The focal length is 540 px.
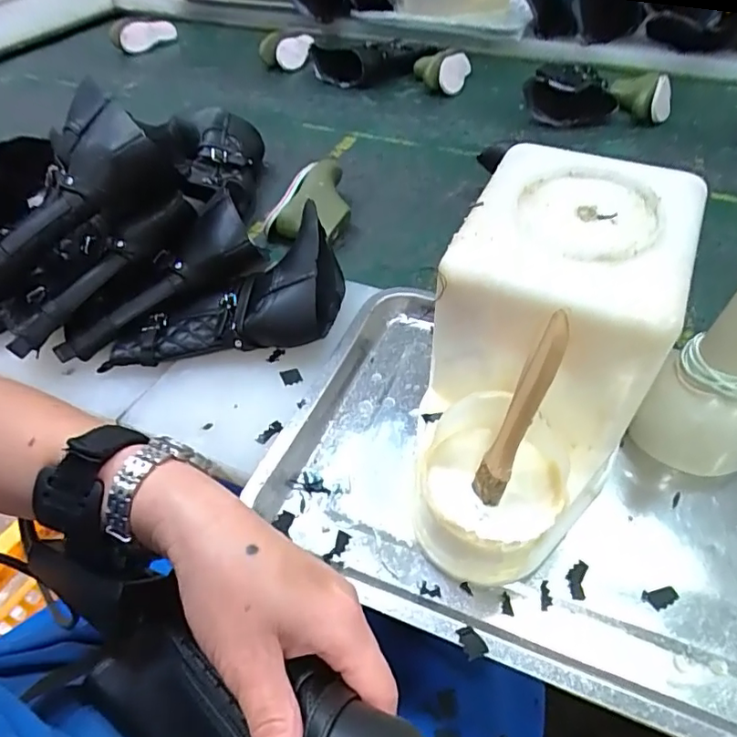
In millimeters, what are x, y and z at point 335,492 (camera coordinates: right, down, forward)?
(-24, 90, 389)

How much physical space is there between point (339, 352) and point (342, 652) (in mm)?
279

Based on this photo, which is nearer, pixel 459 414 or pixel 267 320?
pixel 459 414

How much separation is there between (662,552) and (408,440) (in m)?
0.186

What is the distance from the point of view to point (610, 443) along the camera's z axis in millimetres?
350

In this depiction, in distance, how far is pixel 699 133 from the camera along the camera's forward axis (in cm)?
91.0

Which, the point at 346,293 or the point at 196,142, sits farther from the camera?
the point at 196,142

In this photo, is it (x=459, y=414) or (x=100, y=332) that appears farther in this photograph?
(x=100, y=332)

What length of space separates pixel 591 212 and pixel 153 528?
0.958ft

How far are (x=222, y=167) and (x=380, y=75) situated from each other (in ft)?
1.457

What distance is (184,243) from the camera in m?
0.498

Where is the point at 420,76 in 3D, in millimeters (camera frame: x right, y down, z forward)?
(101, -571, 1050)

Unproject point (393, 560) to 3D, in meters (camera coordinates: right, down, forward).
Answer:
(0.017, 0.127, 0.355)

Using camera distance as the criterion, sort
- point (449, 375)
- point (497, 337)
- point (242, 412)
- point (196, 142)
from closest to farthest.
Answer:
1. point (497, 337)
2. point (449, 375)
3. point (242, 412)
4. point (196, 142)

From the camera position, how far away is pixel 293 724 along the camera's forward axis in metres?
0.207

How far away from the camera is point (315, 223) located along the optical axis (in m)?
0.496

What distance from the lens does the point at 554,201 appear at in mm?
328

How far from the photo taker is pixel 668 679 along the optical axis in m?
0.307

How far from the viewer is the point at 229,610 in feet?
0.693

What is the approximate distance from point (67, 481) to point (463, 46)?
1269 millimetres

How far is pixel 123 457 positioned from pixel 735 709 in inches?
13.76

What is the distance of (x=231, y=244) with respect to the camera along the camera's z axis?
1.611ft

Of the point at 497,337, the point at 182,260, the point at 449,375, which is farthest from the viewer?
the point at 182,260
